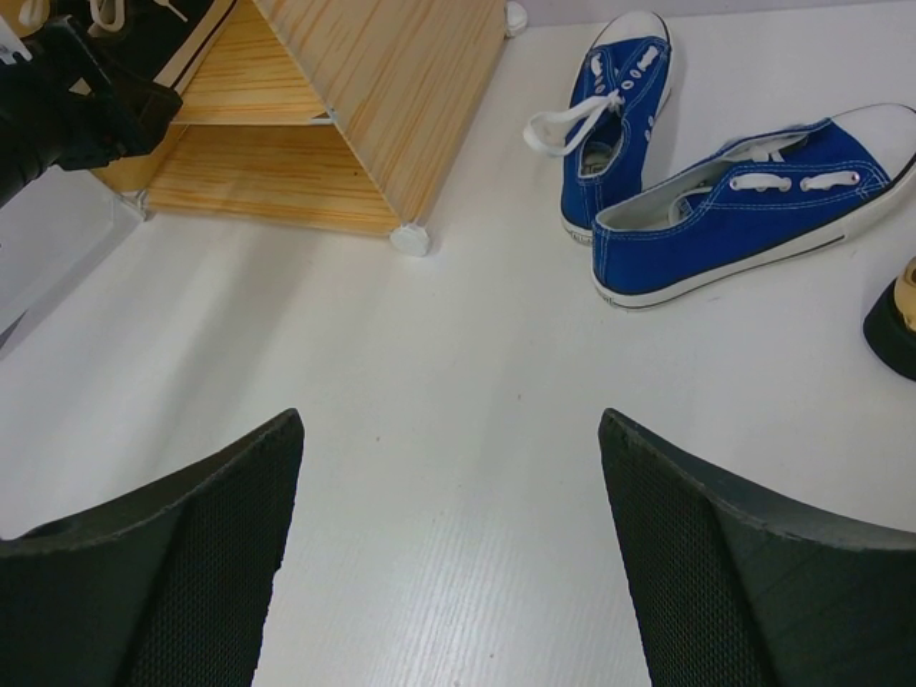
If the gripper slid straight sideways into the blue sneaker at [790, 192], which side of the blue sneaker at [790, 192], as the camera sees it, would take the hit, left or right?

Left

Pulling a blind down over this picture from the top, which disappears first: the shiny gold black-soled shoe at [889, 328] or the blue sneaker at [790, 192]?

The blue sneaker

If pixel rows were numbered from the bottom of the photo upward, which of the shiny gold black-soled shoe at [889, 328] or the blue sneaker at [790, 192] would sit on a higher-numbered row?

The blue sneaker

If someone wants to set a spoon beside the blue sneaker at [790, 192] on the side opposite the gripper, which side, right or left, in the camera's view should they use?

Right

